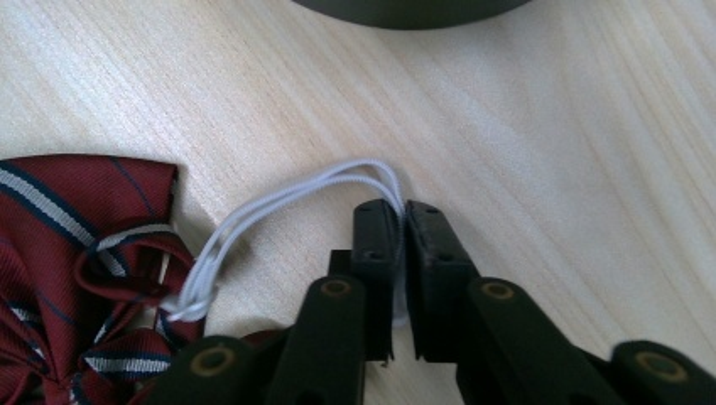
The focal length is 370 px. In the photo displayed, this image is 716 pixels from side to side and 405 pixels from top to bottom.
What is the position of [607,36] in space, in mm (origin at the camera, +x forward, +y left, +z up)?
(107, -73, 49)

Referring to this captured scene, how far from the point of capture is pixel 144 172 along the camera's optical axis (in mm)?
102

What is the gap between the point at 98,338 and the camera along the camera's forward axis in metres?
0.102

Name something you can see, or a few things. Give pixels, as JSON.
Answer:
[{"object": "white elastic cord", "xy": [287, 198]}]

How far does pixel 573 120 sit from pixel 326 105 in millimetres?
74

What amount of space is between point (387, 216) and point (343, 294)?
26 millimetres

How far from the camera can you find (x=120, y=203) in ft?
0.331

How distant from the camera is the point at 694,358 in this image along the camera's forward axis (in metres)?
0.120

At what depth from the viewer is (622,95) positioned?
10.9cm

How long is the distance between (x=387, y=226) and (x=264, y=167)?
45 millimetres

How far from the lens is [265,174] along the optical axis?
4.22 inches

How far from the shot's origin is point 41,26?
10.1cm

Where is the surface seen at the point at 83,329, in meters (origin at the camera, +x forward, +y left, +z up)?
(0.098, 0.074, -0.035)

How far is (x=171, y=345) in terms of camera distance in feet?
0.348

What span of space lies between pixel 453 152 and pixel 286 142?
0.161 feet
